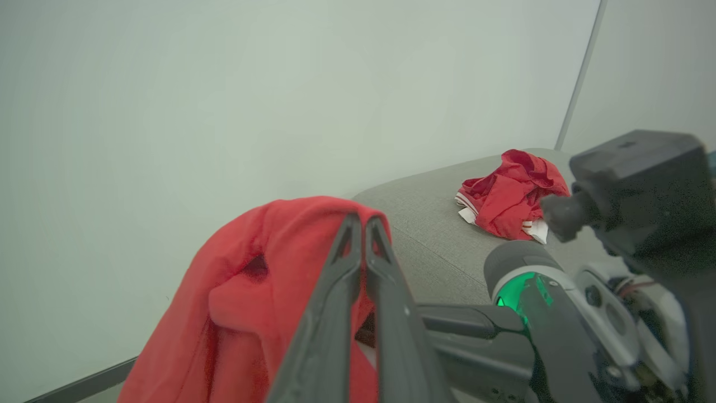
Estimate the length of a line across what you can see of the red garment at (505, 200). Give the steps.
Actual size ≈ 17.3 cm
Opposite edges: (482, 228), (541, 158)
Size in pixels = √((541 - 482)² + (228 - 158)²) = 92 px
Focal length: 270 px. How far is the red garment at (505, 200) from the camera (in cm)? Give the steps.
Depth = focal length · actual size / size in pixels = 270 · 17.3 / 92 = 50.8 cm
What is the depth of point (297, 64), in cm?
53.8
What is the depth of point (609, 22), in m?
1.110
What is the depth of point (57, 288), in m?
0.432
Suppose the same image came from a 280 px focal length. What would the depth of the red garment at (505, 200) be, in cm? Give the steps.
Depth = focal length · actual size / size in pixels = 280 · 17.3 / 92 = 52.7 cm
